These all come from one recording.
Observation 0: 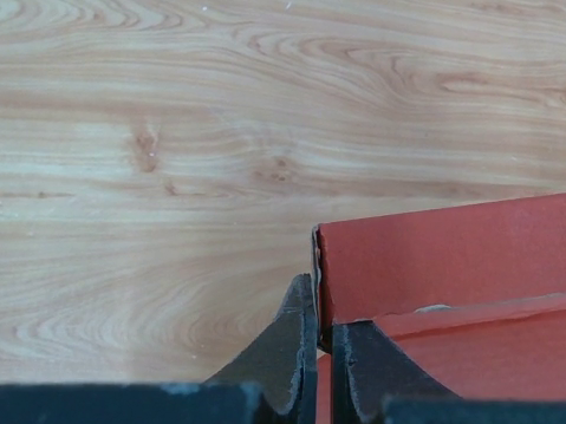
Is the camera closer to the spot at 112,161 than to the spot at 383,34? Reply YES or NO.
YES.
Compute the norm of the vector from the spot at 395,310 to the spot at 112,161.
27.6 centimeters.
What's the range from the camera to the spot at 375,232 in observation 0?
11.0 centimeters.
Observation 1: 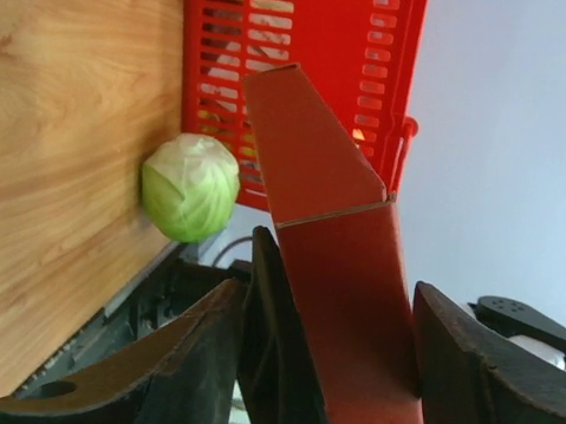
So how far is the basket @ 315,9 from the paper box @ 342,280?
41.9 centimeters.
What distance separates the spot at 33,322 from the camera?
33.9 centimeters.
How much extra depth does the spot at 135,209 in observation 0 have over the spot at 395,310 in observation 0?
23.3 centimeters.
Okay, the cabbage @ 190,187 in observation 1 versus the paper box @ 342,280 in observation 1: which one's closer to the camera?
The paper box.
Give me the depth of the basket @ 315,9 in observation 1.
48.9 centimeters.
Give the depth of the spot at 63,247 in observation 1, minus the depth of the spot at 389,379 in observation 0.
28.8 centimeters.
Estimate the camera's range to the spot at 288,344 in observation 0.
9.4 centimeters.
